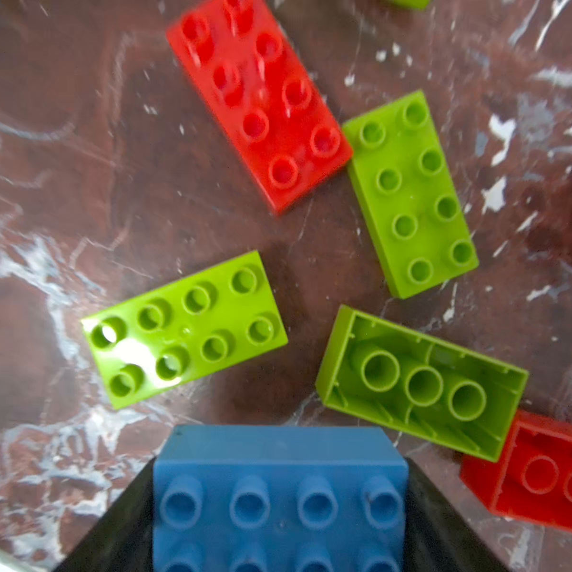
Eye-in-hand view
In this wrist-camera image, is the green lego at (400, 173) closer to the camera than the blue brick at (273, 499) or farther from it?
=> farther
Do you think the green lego at (400, 173) is too wide for the gripper fingers if they open to 20 millimetres?
=> yes
In the image, going from the green lego at (400, 173) to the red lego at (231, 48), is the direction up or down?
=> up
Which side of the image would the red lego at (231, 48) move toward on its way to the green lego at (400, 173), the left or the right?
=> right
Toward the green lego at (400, 173): must the blue brick at (273, 499) shift left or right in the frame?
=> right
Direction in the image for moving the green lego at (400, 173) to the blue brick at (273, 499)? Answer up or down.
=> down
